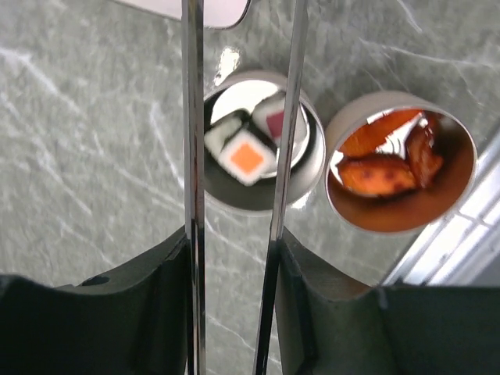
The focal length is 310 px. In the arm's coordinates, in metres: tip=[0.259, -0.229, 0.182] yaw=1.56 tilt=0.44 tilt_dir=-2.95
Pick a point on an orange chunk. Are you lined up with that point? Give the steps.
Orange chunk: pixel (247, 159)
Where the gripper would land: (256, 149)
Error right in the picture ≈ -0.008 m
Error up in the picture ≈ -0.010 m
Picture right, in the arm's axes = (cos(yaw), sin(yaw)) = (cos(1.56), sin(1.56)) = (0.011, 1.000)
Picture up, in the arm's axes = (-sin(yaw), cos(yaw)) = (-1.000, 0.011)
Move = error right · picture right + error up · picture up = -0.008 · (0.011, 1.000) + (-0.010) · (-1.000, 0.011) = (0.010, -0.008) m
Target = tip + move = (0.259, -0.229) + (0.010, -0.008) = (0.269, -0.237) m
Distance to move = √(0.010² + (-0.008)²) = 0.013 m
Lined up (within 0.02 m)? 0.013 < 0.02, so yes
